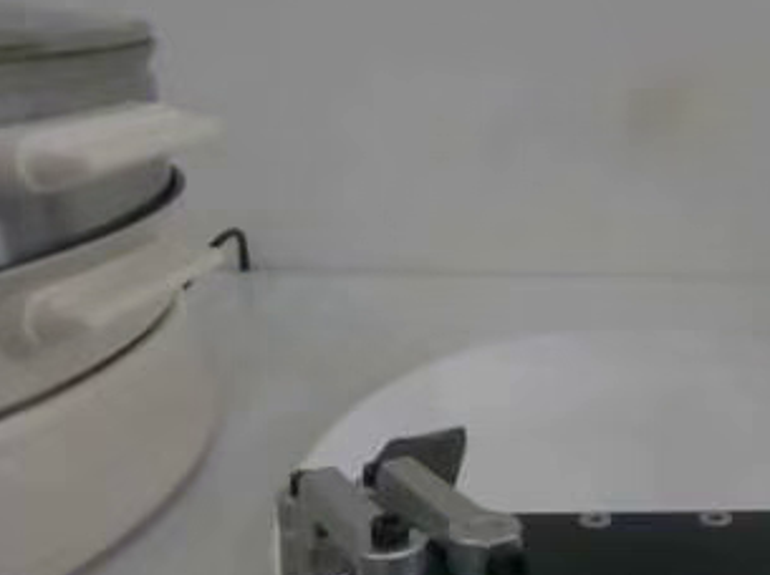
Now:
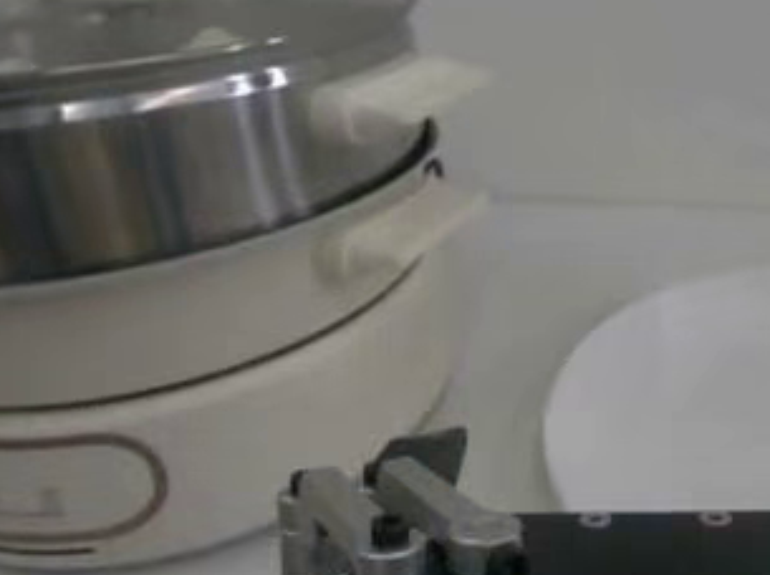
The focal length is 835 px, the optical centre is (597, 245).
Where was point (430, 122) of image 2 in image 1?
[176, 174]
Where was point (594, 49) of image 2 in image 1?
[400, 115]
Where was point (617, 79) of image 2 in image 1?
[424, 145]
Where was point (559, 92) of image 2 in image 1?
[365, 158]
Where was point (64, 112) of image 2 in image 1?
out of view
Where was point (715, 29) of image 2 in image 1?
[520, 95]
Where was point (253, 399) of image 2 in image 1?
out of view
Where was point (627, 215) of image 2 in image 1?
[438, 285]
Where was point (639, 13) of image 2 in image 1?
[444, 79]
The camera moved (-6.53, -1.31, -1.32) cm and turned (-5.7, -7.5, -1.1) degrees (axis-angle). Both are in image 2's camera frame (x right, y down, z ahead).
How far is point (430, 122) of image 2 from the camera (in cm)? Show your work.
In image 1: (176, 174)
Lens distortion: small
Without the rotation = (176, 174) rotated by (5.7, 7.5, 1.1) degrees = (303, 89)
Parallax in x = 303 - 430 = -127 px
Pixels from centre = 303 - 597 = -294 px
Depth = (focal length × move right - pixels from centre × move ahead) / parallax = (835 × (-6.53) - (-294) × (-1.32)) / (-127) = (-5452.55 - 388.08) / (-127) = -5840.63 / (-127) = 46.0 cm
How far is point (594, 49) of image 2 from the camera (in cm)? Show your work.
In image 1: (400, 115)
Lens distortion: small
Without the rotation = (400, 115) rotated by (5.7, 7.5, 1.1) degrees = (513, 29)
Parallax in x = 513 - 594 = -81 px
Pixels from centre = 513 - 597 = -84 px
Depth = (focal length × move right - pixels from centre × move ahead) / parallax = (835 × (-6.53) - (-84) × (-1.32)) / (-81) = (-5452.55 - 110.88) / (-81) = -5563.43 / (-81) = 68.7 cm
